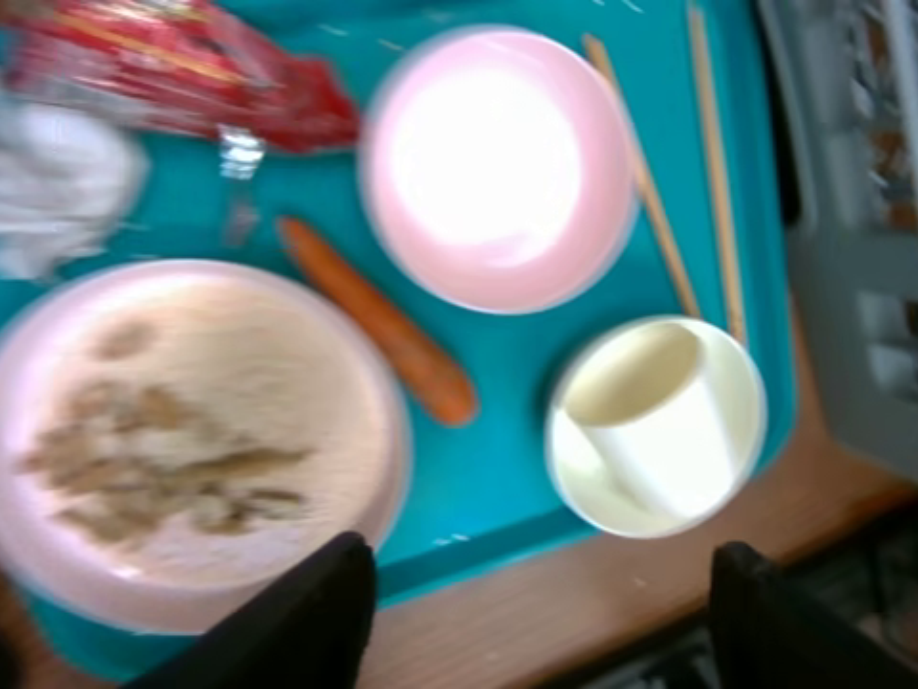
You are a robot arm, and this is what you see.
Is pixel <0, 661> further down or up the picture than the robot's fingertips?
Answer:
down
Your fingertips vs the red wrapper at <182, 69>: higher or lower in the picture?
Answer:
lower
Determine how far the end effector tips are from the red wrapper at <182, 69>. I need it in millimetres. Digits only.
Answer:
255
